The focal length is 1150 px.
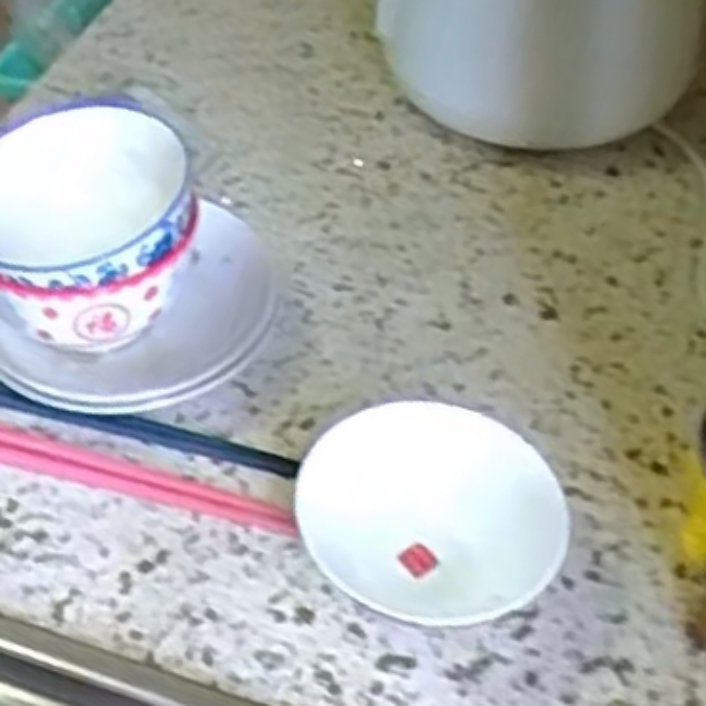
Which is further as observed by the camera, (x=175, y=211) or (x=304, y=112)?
(x=304, y=112)

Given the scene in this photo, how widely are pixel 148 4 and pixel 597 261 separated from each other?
424 millimetres

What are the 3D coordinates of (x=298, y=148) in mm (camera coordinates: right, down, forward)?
(-37, -140, 781)

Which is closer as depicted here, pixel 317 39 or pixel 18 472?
pixel 18 472

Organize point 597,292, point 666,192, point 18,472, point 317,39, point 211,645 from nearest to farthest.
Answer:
point 211,645
point 18,472
point 597,292
point 666,192
point 317,39

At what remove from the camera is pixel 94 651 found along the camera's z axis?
1.655 feet

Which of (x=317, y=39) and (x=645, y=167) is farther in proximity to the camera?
(x=317, y=39)

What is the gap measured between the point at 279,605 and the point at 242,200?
0.300 metres

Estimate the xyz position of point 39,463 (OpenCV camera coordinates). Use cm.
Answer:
(-15.9, 5.6, 57.9)

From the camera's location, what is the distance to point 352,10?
2.973 ft

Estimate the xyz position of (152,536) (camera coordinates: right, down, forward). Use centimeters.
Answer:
(-9.6, 8.7, 55.3)

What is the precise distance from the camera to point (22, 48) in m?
0.974

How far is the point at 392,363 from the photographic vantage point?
0.643 meters

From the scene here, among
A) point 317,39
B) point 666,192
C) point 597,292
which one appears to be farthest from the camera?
point 317,39

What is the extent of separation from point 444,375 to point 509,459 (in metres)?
0.116

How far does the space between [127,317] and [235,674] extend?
179 millimetres

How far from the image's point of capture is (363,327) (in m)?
0.658

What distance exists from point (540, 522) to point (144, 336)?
227mm

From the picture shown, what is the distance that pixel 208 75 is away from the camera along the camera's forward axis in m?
0.844

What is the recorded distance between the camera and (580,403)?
623mm

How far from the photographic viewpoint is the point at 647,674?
0.519 metres

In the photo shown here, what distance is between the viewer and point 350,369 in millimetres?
639

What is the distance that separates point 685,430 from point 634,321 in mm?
81
